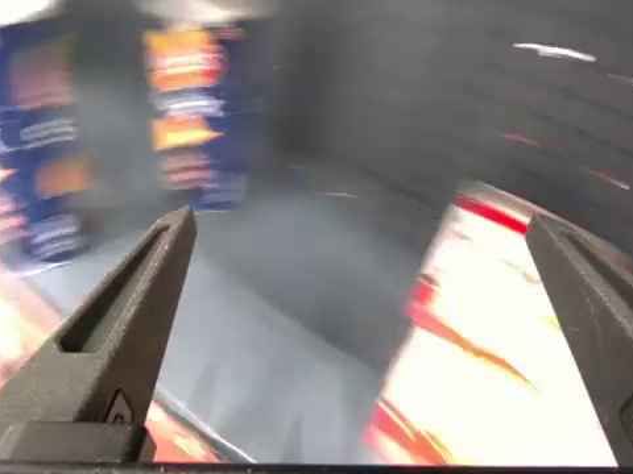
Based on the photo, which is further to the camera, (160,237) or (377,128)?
(377,128)

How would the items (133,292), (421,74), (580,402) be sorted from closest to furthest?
1. (133,292)
2. (580,402)
3. (421,74)

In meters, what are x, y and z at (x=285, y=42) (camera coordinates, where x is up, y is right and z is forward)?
(0.192, -0.030, 0.425)

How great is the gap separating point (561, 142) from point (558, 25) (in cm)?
8.8

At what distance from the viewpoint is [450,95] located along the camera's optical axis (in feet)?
1.190

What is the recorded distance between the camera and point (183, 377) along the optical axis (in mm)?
315

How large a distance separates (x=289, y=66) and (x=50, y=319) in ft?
1.026

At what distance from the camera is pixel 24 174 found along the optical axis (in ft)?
0.974

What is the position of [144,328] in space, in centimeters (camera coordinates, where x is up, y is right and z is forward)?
(-1.8, -3.4, 8.6)

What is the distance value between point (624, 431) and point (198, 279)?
0.349 m

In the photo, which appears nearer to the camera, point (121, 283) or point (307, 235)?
point (121, 283)

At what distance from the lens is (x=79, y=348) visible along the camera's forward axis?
3.02 inches

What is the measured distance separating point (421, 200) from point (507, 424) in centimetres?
24.8

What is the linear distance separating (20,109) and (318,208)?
0.286 meters

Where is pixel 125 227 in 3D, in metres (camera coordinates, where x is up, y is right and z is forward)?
(0.009, -0.182, 0.418)

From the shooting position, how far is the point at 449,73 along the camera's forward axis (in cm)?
35.4

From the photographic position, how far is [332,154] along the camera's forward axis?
0.458 metres

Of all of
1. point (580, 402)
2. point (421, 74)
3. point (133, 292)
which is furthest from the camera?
point (421, 74)

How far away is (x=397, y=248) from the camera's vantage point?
455 millimetres

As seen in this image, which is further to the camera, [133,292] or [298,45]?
[298,45]

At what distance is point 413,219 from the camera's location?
442 mm

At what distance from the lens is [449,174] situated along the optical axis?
39.8 cm

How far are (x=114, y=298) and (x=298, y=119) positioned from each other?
39.9 centimetres
